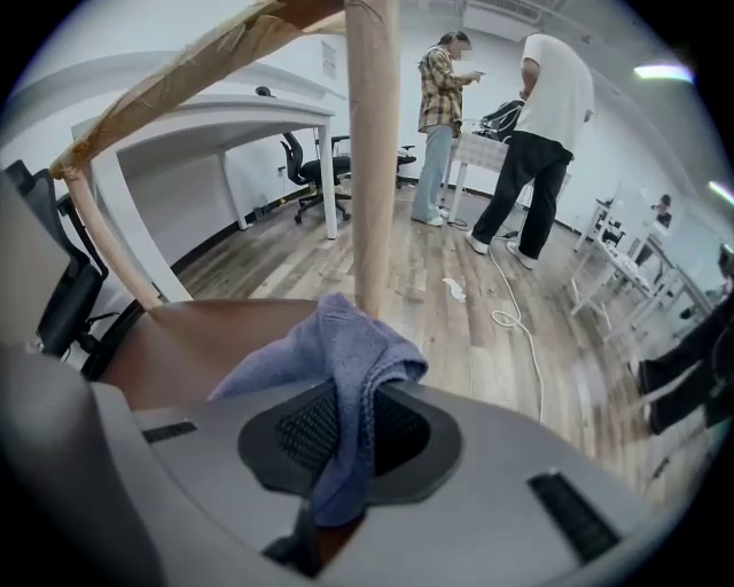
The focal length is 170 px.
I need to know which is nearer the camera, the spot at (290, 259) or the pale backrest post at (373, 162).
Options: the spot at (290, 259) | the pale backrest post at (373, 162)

the pale backrest post at (373, 162)

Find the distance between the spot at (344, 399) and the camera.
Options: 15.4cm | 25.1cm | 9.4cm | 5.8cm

9.4cm

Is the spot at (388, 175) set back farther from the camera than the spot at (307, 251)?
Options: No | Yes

No

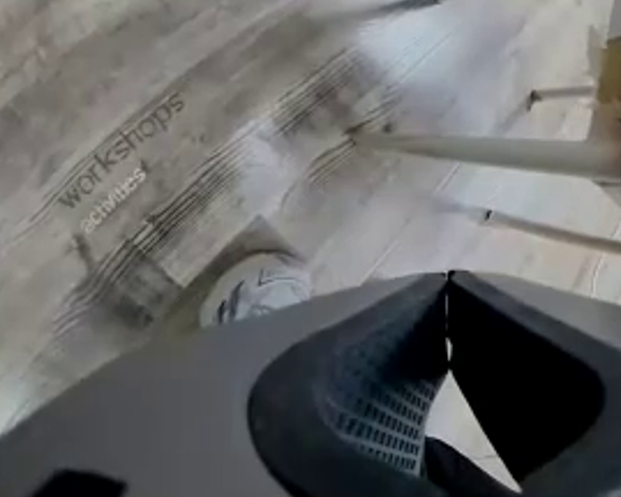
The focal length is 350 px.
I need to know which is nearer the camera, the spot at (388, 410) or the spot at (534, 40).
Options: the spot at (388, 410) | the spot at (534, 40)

the spot at (388, 410)

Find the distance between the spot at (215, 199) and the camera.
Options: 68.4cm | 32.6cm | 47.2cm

47.2cm

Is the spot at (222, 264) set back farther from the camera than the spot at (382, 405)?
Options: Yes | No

Yes

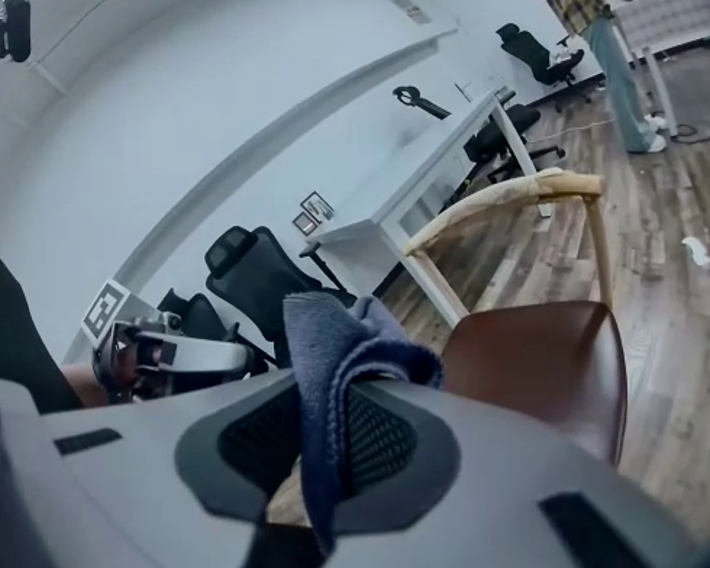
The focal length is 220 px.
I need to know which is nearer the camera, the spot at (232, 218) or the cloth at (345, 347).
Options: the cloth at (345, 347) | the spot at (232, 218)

the cloth at (345, 347)

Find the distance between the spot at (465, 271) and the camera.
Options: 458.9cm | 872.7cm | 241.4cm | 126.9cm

126.9cm

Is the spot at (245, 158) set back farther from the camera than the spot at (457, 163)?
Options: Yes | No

No

